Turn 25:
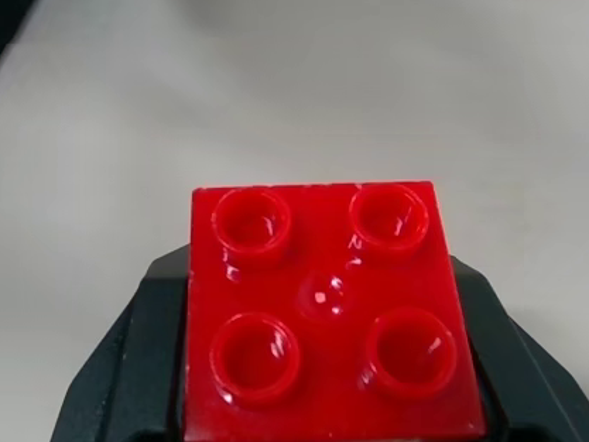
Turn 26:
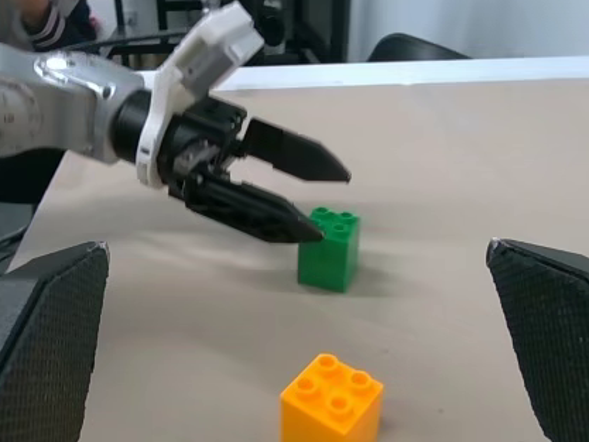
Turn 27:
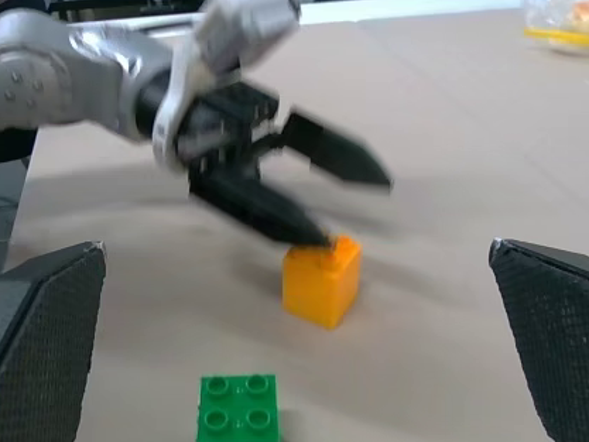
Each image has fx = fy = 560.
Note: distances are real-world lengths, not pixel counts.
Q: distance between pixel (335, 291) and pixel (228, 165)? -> About 8.5 cm.
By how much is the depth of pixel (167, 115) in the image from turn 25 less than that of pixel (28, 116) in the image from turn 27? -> 16.0 cm.
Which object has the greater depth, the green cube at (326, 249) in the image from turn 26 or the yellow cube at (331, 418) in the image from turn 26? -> The green cube.
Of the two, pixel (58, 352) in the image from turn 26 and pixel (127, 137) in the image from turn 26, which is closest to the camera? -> Pixel (58, 352) in the image from turn 26.
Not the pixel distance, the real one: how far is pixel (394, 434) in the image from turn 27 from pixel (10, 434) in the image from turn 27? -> About 20.8 cm.
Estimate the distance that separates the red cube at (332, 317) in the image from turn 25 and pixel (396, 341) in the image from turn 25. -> About 0.8 cm.
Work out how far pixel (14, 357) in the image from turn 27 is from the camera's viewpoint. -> About 6.3 cm.
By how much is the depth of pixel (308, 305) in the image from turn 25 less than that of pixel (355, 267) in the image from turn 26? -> 28.7 cm.
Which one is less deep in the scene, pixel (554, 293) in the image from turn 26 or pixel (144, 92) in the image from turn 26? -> Pixel (554, 293) in the image from turn 26.
